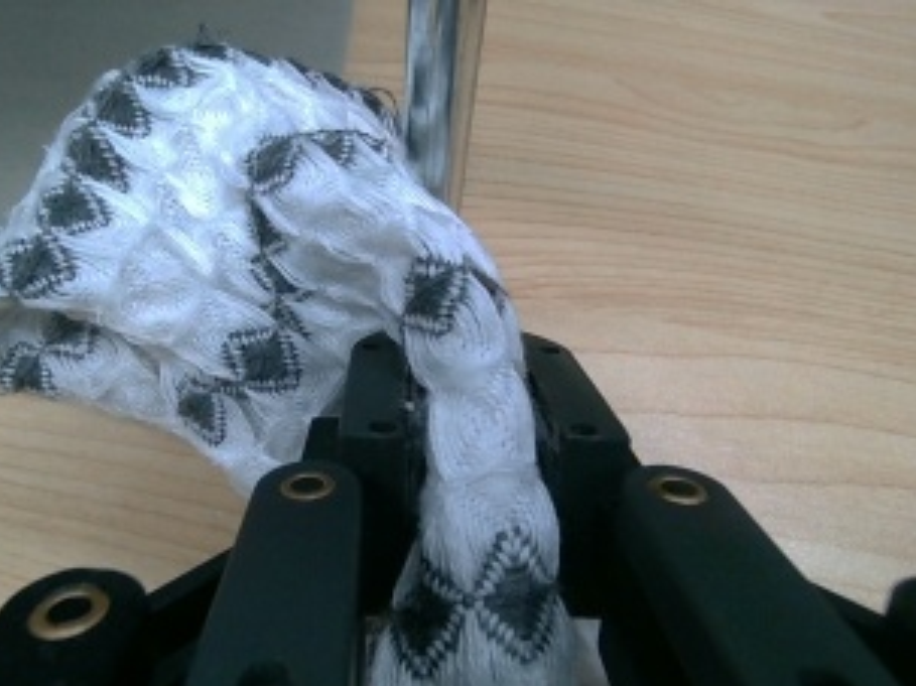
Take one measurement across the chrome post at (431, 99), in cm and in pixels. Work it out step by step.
True size ≈ 1.1 cm
Edges: (402, 97), (474, 104)
Size in the image = √((474 - 402)² + (104 - 97)²) = 72 px
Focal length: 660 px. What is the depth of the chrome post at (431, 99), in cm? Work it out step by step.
Distance = focal length · true size / size in the image = 660 · 1.1 / 72 = 10.1 cm
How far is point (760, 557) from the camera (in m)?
0.06
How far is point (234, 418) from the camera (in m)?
0.10
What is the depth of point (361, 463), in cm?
7.8
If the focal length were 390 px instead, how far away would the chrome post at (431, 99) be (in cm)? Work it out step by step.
Distance = focal length · true size / size in the image = 390 · 1.1 / 72 = 6.0 cm
